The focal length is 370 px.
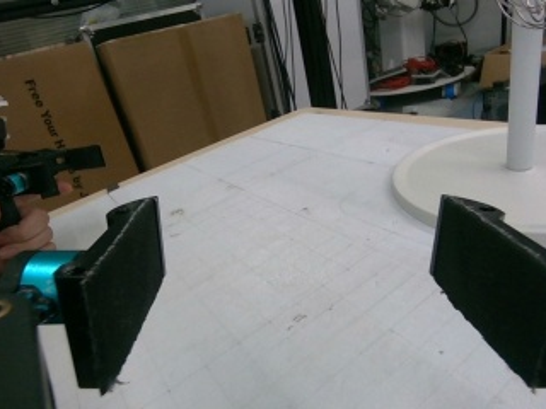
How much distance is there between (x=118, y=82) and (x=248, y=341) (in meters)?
1.81

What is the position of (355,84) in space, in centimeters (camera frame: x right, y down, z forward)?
(56.1, -82.0, 254.6)

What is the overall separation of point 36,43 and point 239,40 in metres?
1.39

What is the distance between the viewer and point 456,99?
8.483 feet

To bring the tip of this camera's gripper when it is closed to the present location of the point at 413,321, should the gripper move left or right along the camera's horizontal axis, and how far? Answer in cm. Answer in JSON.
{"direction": "right", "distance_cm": 7.7}

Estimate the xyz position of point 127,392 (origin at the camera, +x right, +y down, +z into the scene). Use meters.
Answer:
(-0.087, 0.113, 0.217)

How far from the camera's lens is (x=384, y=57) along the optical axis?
296.9cm

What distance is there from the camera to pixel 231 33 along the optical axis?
6.446 feet

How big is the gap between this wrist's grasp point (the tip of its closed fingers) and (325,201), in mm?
265

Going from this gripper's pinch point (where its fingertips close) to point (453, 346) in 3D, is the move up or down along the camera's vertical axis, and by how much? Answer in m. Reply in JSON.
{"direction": "down", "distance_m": 0.068}

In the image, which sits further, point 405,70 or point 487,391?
point 405,70

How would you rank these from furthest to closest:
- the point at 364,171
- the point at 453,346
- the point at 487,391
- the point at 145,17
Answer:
1. the point at 145,17
2. the point at 364,171
3. the point at 453,346
4. the point at 487,391

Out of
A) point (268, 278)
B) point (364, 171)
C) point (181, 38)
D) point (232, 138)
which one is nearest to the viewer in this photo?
point (268, 278)

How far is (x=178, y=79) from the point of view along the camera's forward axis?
1881 mm

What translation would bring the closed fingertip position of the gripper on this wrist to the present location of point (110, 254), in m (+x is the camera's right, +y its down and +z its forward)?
(-0.036, 0.003, -0.043)

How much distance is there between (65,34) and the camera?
239.4 cm

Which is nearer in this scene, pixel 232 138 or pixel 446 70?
pixel 232 138

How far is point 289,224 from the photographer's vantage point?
0.35 metres

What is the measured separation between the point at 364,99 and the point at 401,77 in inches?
15.42

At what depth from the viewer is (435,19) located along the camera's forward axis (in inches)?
121.26

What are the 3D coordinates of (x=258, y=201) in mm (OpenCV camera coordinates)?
(-16, -3, 408)

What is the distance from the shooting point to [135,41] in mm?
1731

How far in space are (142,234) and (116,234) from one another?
0.036ft

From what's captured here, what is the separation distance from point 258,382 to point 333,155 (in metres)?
0.33

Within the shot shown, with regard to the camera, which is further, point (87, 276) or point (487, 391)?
point (487, 391)

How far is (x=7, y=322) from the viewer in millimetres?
53

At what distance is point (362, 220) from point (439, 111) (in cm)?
243.4
